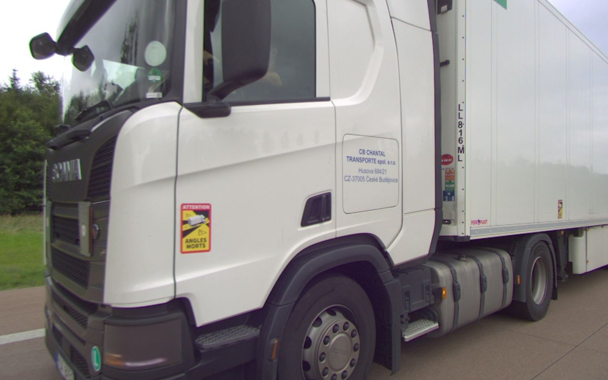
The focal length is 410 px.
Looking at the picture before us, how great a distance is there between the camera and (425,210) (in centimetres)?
347

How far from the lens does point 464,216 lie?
13.4 feet

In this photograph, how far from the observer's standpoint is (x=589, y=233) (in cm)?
670

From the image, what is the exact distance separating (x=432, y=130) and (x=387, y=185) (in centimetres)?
77

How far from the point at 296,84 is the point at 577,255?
19.6ft

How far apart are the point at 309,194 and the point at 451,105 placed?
1.88m

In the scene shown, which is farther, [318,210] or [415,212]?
[415,212]

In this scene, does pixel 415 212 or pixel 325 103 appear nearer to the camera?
pixel 325 103

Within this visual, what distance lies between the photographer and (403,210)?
3270 millimetres

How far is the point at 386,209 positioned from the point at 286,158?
0.98 metres

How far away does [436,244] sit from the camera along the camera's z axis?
16.9 ft

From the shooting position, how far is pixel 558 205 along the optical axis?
18.1 feet

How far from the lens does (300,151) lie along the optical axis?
104 inches

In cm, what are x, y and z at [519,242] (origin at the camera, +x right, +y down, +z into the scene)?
(264, 62, 512)

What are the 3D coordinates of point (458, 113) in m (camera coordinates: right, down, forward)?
(1.55, -0.74, 4.19)

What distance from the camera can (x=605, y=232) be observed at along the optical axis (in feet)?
24.2

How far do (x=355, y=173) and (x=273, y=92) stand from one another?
2.69ft

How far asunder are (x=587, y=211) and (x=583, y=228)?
10.8 inches

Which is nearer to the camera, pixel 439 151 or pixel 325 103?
pixel 325 103

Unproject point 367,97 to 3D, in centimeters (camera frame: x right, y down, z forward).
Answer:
(46, -65, 303)

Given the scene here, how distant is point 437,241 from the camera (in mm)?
4822

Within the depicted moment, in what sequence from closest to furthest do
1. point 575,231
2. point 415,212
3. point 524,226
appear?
point 415,212, point 524,226, point 575,231

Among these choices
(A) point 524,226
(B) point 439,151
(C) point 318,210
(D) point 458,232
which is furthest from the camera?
(A) point 524,226
